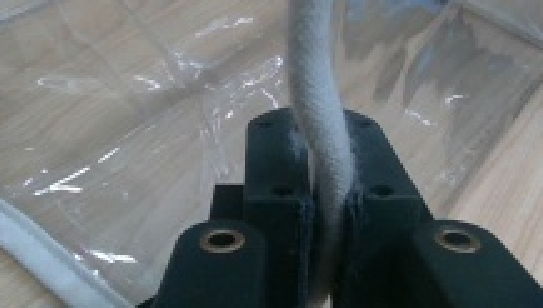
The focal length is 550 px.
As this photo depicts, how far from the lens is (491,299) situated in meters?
0.063

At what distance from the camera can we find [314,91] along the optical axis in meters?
0.080

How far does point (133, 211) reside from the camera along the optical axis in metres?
0.178

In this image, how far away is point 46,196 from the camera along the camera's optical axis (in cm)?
17.7

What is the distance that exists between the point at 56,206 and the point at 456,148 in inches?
5.92

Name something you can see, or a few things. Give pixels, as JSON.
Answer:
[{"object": "white strap", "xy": [321, 48]}]

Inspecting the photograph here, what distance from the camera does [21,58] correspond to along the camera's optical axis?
0.219 metres

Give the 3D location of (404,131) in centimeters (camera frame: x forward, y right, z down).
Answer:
(22.0, 5.3, -0.9)

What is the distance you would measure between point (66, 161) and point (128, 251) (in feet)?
0.142

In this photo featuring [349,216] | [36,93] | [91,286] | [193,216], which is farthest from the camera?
[36,93]

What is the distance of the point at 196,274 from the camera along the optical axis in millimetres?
66

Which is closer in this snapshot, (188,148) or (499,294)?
(499,294)

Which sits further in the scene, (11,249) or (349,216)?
(11,249)

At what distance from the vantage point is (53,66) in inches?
8.59

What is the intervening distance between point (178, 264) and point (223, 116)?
14.8 cm

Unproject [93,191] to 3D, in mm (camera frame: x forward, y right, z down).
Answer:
(181, -60, 12)

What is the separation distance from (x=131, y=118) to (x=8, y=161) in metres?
0.045

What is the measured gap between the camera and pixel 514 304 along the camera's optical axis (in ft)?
0.203
